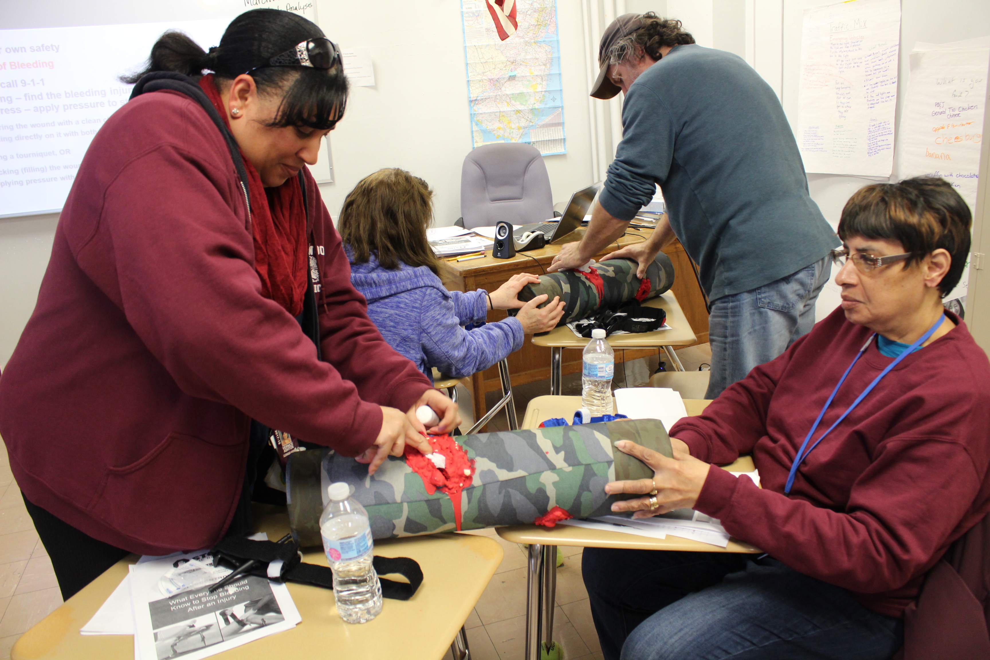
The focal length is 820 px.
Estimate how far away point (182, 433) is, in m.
1.104
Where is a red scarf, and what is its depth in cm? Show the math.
Pixel: (274, 228)
Edges: (211, 73), (300, 313)
Apparent size = √((300 − 211)² + (313 − 73)²) = 256 px
True size ≈ 38.5 cm
Distance = focal length × true size ÷ apparent size = 820 × 38.5 ÷ 256 = 123.3 cm
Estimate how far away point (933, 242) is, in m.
1.248
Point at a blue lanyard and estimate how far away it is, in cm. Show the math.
Pixel: (855, 403)
Edges: (784, 492), (940, 316)
Apparent size = √((940 − 784)² + (492 − 316)²) = 235 px
True size ≈ 38.4 cm
Distance = focal length × true size ÷ apparent size = 820 × 38.4 ÷ 235 = 134.0 cm
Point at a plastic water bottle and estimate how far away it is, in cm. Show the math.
Pixel: (351, 556)
Edges: (337, 482), (362, 622)
Apparent size = √((362 − 337)² + (622 − 482)²) = 142 px
True size ≈ 19.4 cm
Distance = focal length × true size ÷ apparent size = 820 × 19.4 ÷ 142 = 112.0 cm
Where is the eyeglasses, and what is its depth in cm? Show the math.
Pixel: (307, 54)
Edges: (247, 71), (340, 49)
Apparent size = √((340 − 247)² + (71 − 49)²) = 96 px
True size ≈ 12.8 cm
Distance = focal length × true size ÷ apparent size = 820 × 12.8 ÷ 96 = 109.3 cm
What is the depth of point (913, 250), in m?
1.258
